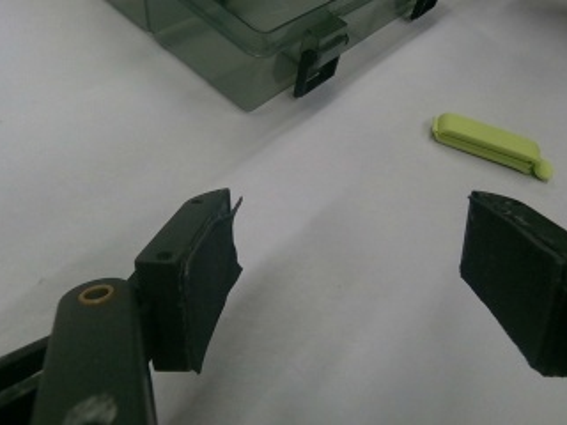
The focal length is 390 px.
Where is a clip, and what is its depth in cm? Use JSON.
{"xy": [491, 147], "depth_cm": 18.8}
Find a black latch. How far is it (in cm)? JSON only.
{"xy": [316, 68], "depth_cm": 16.7}
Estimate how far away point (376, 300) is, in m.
0.142
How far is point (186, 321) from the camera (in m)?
0.069
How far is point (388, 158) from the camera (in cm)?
18.0
